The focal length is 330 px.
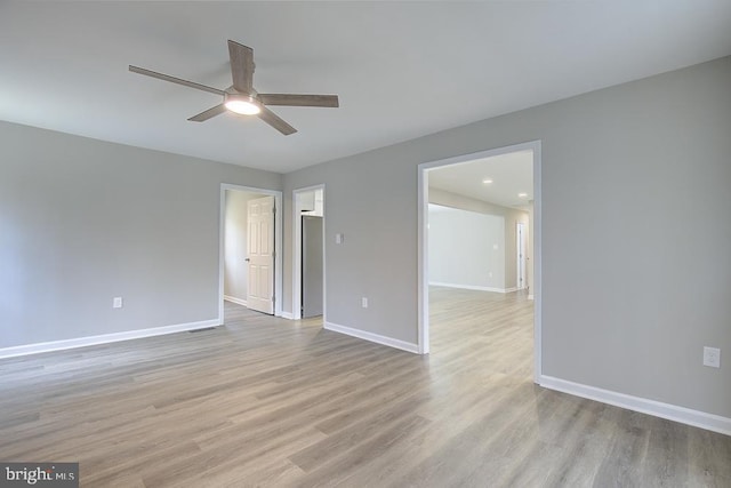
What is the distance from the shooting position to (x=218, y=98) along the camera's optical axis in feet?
9.52

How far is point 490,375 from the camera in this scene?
3.14m

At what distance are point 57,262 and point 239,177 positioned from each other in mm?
2492

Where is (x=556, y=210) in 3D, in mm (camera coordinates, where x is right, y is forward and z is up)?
(1651, 2850, 286)

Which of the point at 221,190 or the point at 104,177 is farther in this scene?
the point at 221,190

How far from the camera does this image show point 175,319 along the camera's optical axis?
4660mm

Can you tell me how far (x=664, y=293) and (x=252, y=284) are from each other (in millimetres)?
5954

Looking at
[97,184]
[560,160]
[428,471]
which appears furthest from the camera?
[97,184]

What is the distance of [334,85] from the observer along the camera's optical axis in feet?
8.57

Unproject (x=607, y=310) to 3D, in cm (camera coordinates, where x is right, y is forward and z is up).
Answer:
(190, 260, -52)

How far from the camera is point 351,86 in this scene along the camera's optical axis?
2.64 meters

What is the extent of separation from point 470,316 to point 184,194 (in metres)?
5.01

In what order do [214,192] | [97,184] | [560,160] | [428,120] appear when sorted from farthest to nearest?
1. [214,192]
2. [97,184]
3. [428,120]
4. [560,160]

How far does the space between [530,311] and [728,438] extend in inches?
165

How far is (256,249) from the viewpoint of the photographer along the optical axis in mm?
6328

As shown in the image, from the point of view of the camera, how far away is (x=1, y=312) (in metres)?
3.51

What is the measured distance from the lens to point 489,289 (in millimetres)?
9289

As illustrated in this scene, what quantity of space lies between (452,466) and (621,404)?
1.61 m

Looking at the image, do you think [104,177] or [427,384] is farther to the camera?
[104,177]

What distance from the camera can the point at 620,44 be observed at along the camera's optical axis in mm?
2059

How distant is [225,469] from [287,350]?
209cm

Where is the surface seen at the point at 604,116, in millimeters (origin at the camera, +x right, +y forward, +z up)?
(1896, 2617, 1014)

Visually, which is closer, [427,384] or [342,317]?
[427,384]
